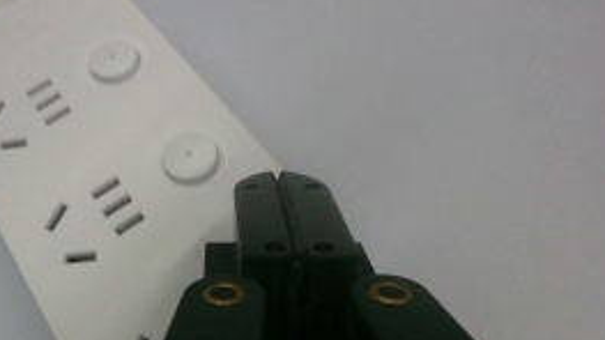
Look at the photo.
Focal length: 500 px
**Question:** Ignore everything else; how wide is the round button at [192, 157] (cm)? Just the number.
**Answer:** 1.5

**Question:** How far is the round button at [192, 157] from where the picture was taken (cm)? Just the number.
**Answer:** 12.5

**Question:** Estimate the real-world distance between the round button at [192, 157] and the power strip at [106, 150]. (Unit: cm) Just the number.
**Answer:** 2.4

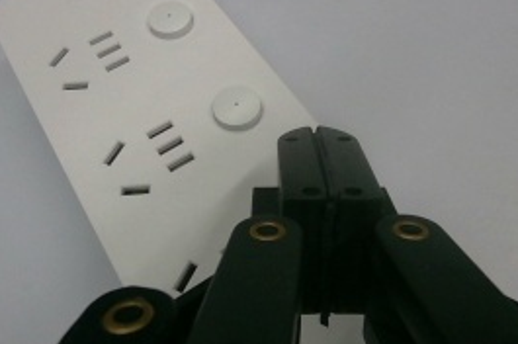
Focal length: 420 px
**Question:** How far is the power strip from where the picture was taken (cm)? Just the number.
**Answer:** 12.4

**Question:** Estimate the real-world distance between the power strip at [165, 106] and the round button at [237, 102]. (Unit: cm) Just the number.
**Answer:** 2.2

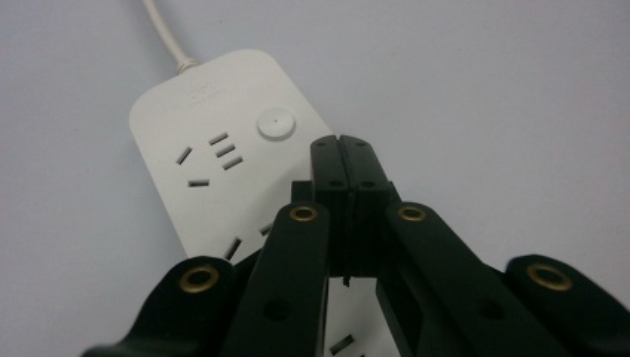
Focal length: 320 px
**Question:** How far is the round button from where the picture was taken (cm)? Just the number.
**Answer:** 12.6

**Question:** Estimate the real-world distance between the white casing at [235, 98] and the round button at [277, 119]. (Unit: cm) Just the number.
**Answer:** 2.1

